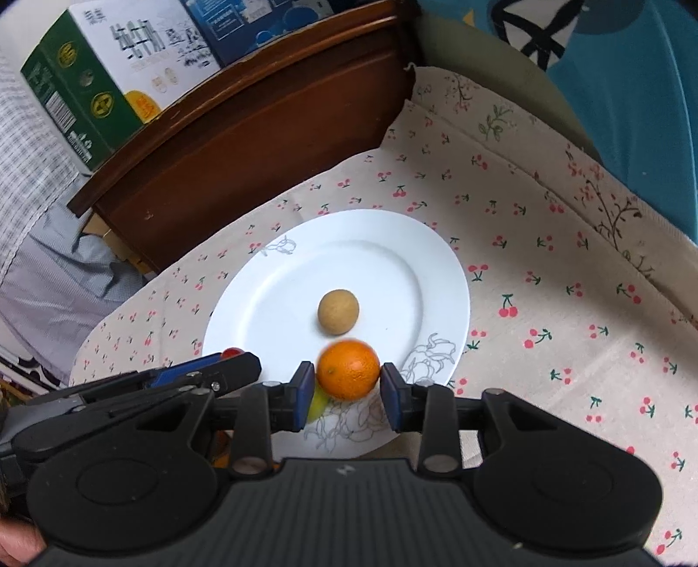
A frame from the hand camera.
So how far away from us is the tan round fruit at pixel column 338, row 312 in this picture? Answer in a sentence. The z-distance from the camera to the tan round fruit at pixel column 338, row 312 is 20.8cm.
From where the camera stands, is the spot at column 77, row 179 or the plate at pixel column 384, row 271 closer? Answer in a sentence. Weighing the spot at column 77, row 179 against the plate at pixel column 384, row 271 for camera distance, the nearer is the plate at pixel column 384, row 271.
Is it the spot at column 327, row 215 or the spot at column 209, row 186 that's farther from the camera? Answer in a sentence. Looking at the spot at column 327, row 215 and the spot at column 209, row 186, the one further back is the spot at column 209, row 186.
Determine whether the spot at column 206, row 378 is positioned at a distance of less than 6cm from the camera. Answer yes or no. no
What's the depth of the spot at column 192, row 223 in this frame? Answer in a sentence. The distance between the lens and the spot at column 192, row 223 is 39.5cm.
